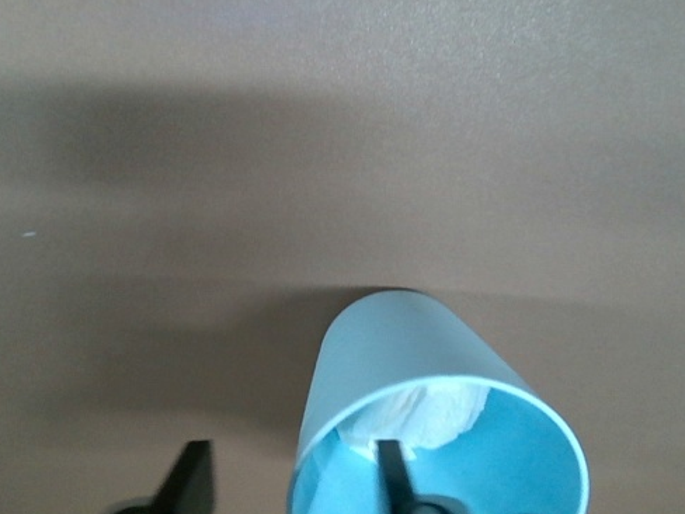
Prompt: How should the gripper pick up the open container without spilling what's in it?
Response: Pinch its wall gently at the rim with one finger inside and one outside, then lift slowly while keeping the opening facing up.

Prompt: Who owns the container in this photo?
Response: I can't tell who owns it, because nothing in the photo shows that.

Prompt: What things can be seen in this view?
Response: A light blue cup-like container with something white and crumpled inside, a brownish-grey surface, a tiny pale speck, and the gripper's dark fingers.

Prompt: From where this photo was taken, how far away is the cup at <419, 364>?
Response: 13.3 cm

Prompt: Can you estimate how far the cup at <419, 364> is from the spot at <20, 271>?
Response: 15.4 cm

